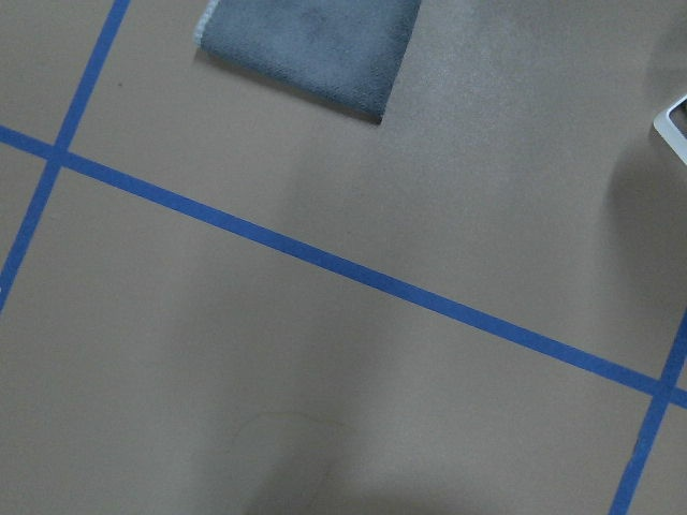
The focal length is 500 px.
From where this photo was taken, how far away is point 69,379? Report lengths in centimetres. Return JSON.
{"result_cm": 30.7}

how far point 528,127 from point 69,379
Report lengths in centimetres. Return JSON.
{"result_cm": 32.1}

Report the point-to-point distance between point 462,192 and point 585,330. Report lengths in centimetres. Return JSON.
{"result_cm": 10.9}

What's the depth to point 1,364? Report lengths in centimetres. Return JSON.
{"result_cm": 31.0}

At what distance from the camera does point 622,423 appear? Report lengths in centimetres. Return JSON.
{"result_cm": 29.0}

